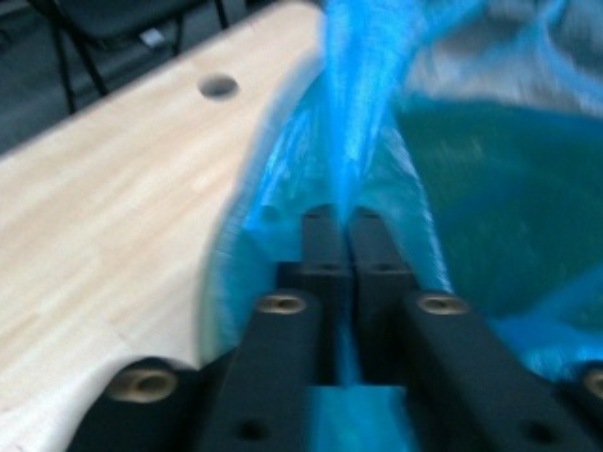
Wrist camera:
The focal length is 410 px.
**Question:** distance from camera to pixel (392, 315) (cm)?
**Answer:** 8 centimetres

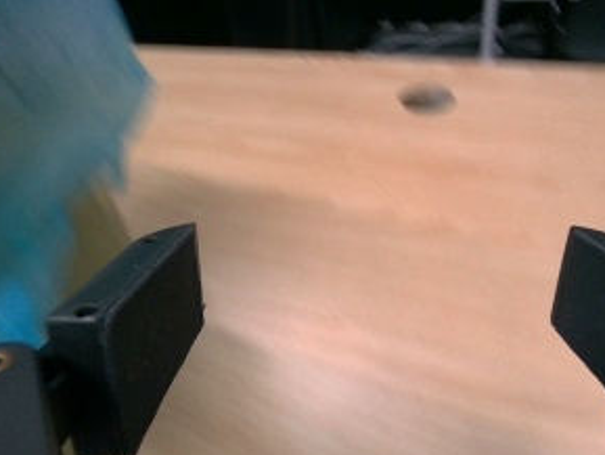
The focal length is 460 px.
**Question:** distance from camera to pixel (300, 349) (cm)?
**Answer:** 25 centimetres

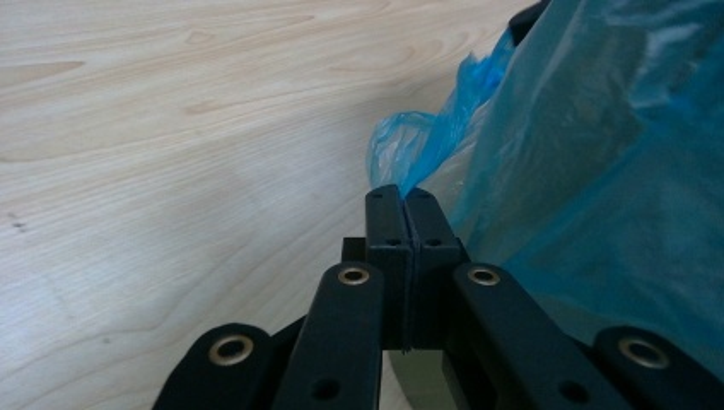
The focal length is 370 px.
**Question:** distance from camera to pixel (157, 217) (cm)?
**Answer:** 19 centimetres

